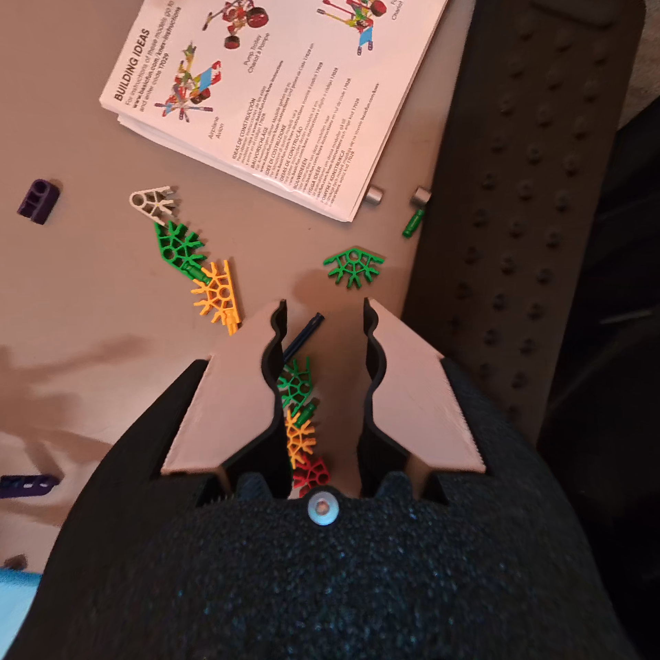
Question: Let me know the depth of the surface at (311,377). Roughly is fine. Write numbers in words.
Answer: eighteen centimetres

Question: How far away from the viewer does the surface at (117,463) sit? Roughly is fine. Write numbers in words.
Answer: six centimetres

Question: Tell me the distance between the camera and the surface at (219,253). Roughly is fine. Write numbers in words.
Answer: seventeen centimetres

